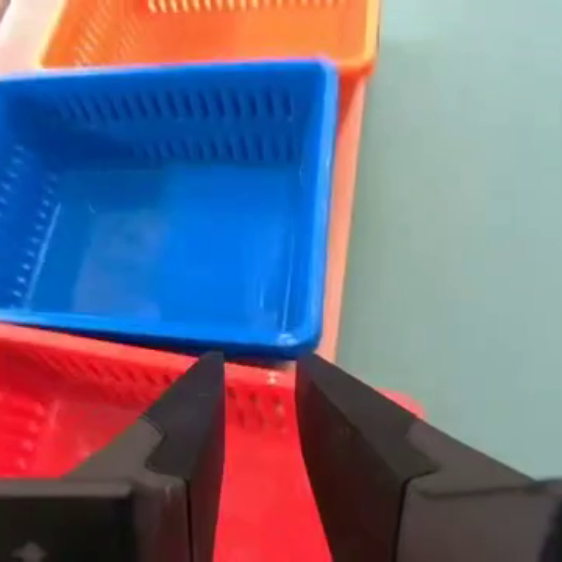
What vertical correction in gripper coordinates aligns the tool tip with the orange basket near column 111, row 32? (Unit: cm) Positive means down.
-10.2
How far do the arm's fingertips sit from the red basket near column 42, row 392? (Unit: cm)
16.2
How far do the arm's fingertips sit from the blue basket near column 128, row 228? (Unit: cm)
19.5
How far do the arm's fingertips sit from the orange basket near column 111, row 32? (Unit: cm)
32.0
